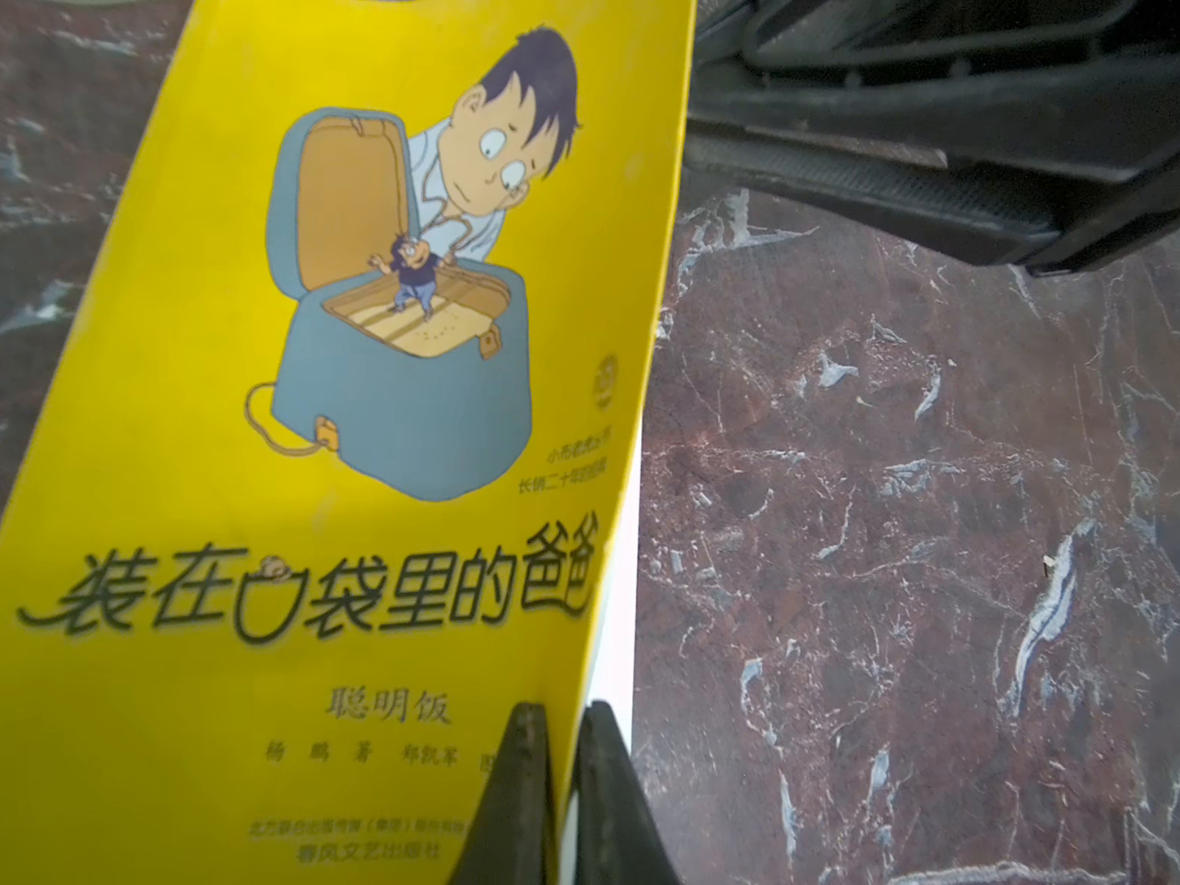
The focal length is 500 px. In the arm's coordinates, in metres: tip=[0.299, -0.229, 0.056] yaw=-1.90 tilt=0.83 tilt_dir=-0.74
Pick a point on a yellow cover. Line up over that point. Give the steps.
Yellow cover: pixel (291, 573)
Going straight down, the gripper lands at: (558, 722)
Offset right in the picture ≈ -0.051 m
Offset up in the picture ≈ 0.026 m
Picture right, in the arm's axes = (cos(yaw), sin(yaw)) = (cos(-1.90), sin(-1.90)) = (-0.323, -0.946)
Picture up, in the arm's axes = (-sin(yaw), cos(yaw)) = (0.946, -0.323)
Move = offset right · picture right + offset up · picture up = -0.051 · (-0.323, -0.946) + 0.026 · (0.946, -0.323) = (0.041, 0.040) m
New position = tip + move = (0.299, -0.229) + (0.041, 0.040) = (0.340, -0.189) m
Distance to move = √(0.041² + 0.040²) = 0.057 m
Lined up before the move (within 0.02 m)? 0.057 ≥ 0.02, so no
